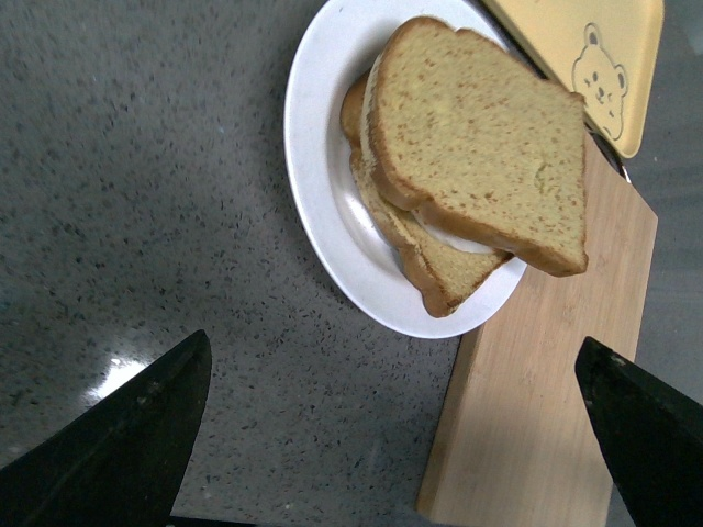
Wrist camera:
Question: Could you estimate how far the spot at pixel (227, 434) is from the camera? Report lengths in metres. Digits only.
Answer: 0.198

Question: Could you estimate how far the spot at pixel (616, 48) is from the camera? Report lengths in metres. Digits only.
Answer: 0.449

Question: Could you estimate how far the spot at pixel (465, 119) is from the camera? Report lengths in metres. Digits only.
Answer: 0.211

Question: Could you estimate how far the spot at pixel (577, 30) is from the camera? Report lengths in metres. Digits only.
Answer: 0.398

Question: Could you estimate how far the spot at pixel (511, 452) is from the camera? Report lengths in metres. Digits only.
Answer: 0.304

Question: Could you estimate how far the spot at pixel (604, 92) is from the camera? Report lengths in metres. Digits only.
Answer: 0.428

